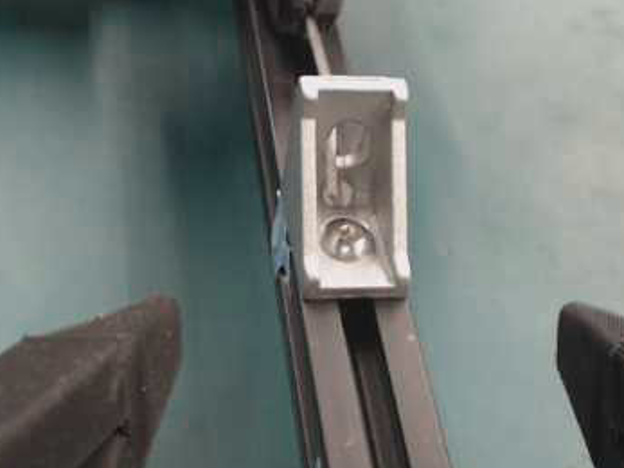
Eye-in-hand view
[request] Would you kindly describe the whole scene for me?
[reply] A slotted rail runs from the top of the photo to the bottom, with a bracket mounted on it that holds a screw. Two dark gripper fingers reach in from the left and right edges. The surface behind them is plain and slightly blurry.
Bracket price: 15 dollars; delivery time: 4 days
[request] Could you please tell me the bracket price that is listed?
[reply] 15 dollars
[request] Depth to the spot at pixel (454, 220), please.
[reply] approx. 0.269 m
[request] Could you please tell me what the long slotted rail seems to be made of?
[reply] The long slotted rail seems to be made of metal.
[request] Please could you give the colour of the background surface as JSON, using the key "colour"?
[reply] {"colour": "teal"}
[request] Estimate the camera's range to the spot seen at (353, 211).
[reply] approx. 0.208 m
